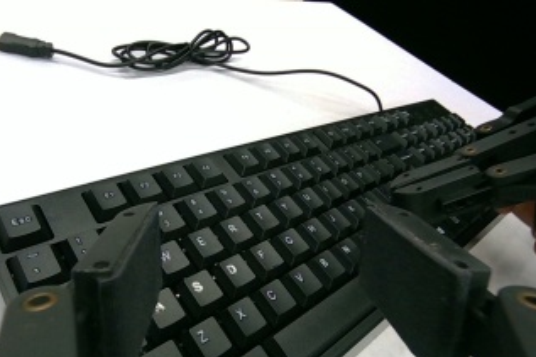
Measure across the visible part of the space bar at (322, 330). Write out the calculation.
Actual size ~ 1.6 cm
Edges: (308, 312), (332, 343)
Size in the image = sqrt((332 - 308)**2 + (343 - 312)**2) = 39 px
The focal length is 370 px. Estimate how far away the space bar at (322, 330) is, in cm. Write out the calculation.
Distance from the camera = focal length * actual size / size in the image = 370 * 1.6 / 39 = 15.2 cm
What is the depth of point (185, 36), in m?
0.367
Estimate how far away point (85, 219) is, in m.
0.162
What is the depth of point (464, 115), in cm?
44.4
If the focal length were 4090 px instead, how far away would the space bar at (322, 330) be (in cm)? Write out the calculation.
Distance from the camera = focal length * actual size / size in the image = 4090 * 1.6 / 39 = 167.8 cm
